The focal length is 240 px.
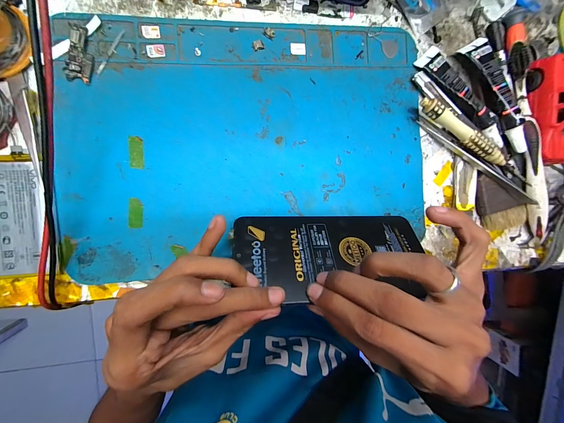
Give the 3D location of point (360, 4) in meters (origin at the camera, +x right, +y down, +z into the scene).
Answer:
(0.067, -0.177, 0.205)

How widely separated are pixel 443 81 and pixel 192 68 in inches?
8.33

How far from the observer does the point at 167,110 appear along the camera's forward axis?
18.6cm

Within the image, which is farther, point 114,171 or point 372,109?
point 372,109

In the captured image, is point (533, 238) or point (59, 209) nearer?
point (59, 209)

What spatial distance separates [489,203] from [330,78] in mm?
188

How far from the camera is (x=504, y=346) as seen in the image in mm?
1008

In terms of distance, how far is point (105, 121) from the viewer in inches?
7.07

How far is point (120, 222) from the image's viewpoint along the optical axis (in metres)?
0.183

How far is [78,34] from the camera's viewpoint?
0.562ft

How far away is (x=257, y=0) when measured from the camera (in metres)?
0.192

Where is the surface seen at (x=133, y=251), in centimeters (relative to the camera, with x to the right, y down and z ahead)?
(-11.5, 3.1, 18.5)

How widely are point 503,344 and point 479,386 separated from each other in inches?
42.09

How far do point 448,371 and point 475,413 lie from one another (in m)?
0.243

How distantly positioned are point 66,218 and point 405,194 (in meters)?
0.276

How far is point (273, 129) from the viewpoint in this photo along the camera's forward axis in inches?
7.84

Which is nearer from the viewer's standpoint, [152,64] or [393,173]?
[152,64]

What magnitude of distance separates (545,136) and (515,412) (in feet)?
5.095

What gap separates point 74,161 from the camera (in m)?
0.177

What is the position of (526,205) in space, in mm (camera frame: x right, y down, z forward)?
(235, -6, 231)

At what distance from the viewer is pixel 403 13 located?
21.3cm
